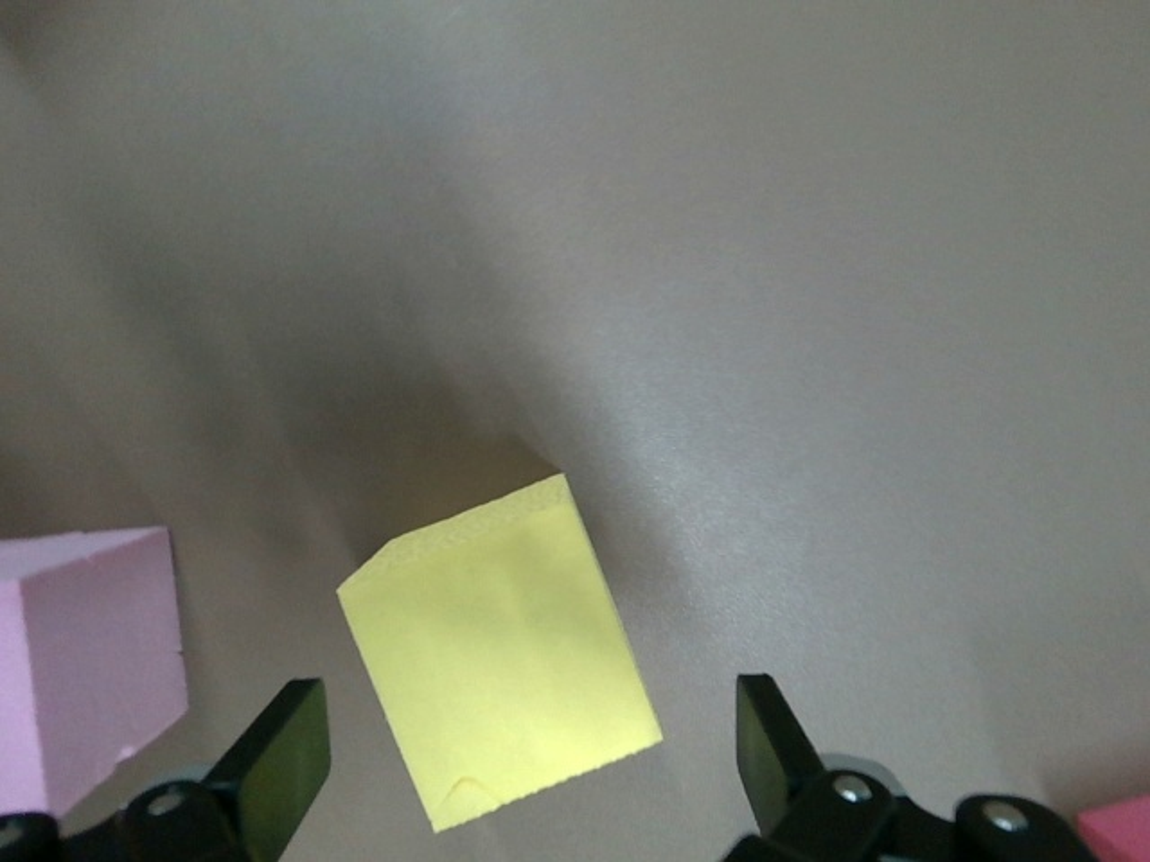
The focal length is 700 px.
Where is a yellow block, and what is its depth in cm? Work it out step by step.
Location: (480, 615)
Opposite edges: (380, 699), (613, 608)
Apparent size = sqrt((613 - 380)**2 + (699 - 608)**2) = 250 px
True size ~ 5.7 cm
Depth = focal length * true size / apparent size = 700 * 5.7 / 250 = 16.0 cm
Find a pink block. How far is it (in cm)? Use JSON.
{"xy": [94, 686], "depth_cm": 17.7}
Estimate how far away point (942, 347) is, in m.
0.22
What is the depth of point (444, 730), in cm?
16.0
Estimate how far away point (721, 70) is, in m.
0.22
